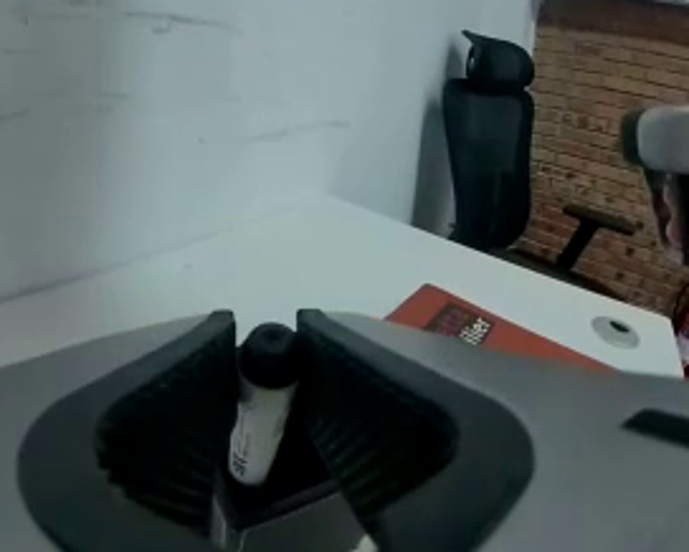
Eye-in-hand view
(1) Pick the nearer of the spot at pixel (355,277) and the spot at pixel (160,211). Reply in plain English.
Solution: That's the spot at pixel (160,211).
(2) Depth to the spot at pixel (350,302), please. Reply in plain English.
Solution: Maybe 456 millimeters.
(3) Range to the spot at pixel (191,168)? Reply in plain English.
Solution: It's about 430 millimeters away.
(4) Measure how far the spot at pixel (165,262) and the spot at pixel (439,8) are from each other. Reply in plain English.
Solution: roughly 932 millimeters
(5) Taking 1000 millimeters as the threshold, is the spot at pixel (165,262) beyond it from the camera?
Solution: No.
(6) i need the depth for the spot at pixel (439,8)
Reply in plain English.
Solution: Around 850 millimeters.
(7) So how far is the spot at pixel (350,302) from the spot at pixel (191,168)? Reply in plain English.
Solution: approx 249 millimeters
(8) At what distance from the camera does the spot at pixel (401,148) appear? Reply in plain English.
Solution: I'd say 946 millimeters.
